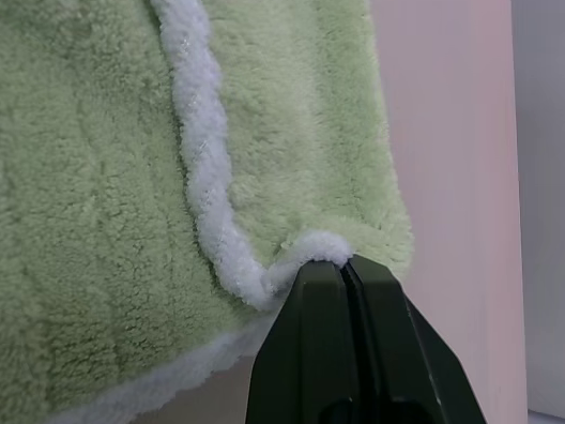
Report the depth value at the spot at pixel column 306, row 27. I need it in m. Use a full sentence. Relative to the camera, the spot at pixel column 306, row 27 sits at a depth of 0.108 m.
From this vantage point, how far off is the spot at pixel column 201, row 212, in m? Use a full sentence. The estimated depth of the spot at pixel column 201, row 212 from the camera is 0.077 m.
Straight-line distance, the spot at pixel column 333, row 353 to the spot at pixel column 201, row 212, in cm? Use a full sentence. The 3D distance between the spot at pixel column 333, row 353 and the spot at pixel column 201, row 212 comes to 3.4 cm.
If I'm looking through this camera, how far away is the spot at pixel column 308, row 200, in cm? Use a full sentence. The spot at pixel column 308, row 200 lies at roughly 9.9 cm from the camera.
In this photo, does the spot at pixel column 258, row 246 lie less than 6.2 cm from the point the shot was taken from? nope
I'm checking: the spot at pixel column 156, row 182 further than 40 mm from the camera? yep
